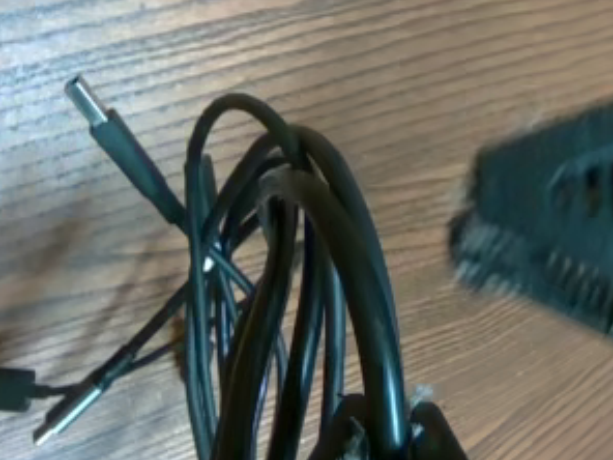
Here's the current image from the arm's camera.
**Please give distance of the point at column 305, row 52 from the point at column 193, row 5. Give it in mm. A rough figure will do.**
59

**Need the camera-distance difference: the point at column 193, row 5 minus the point at column 597, row 117. Give it in mm. A rough figure will do.**
195

**I'm trying to tell which is farther from the camera, the point at column 533, row 88 or the point at column 373, row 92.**
point at column 533, row 88

**Calculate the distance from the point at column 533, row 88 to the point at column 160, row 9. Give it in mm. A rough figure will do.**
242

**camera to the point at column 160, row 9 distance pls
Give it in mm. A rough figure will do.**
306

**The point at column 365, row 56 is how far from the camera? Give it in mm. A rough figure will do.**
358

**Tell me how far into the scene the point at column 305, row 52 sits, measured from the camera. Give it in mm. A rough figure will do.**
340

**Tell me the distance between the point at column 373, row 92 and the point at column 597, row 117. Give it in mm. A rough figure will do.**
251

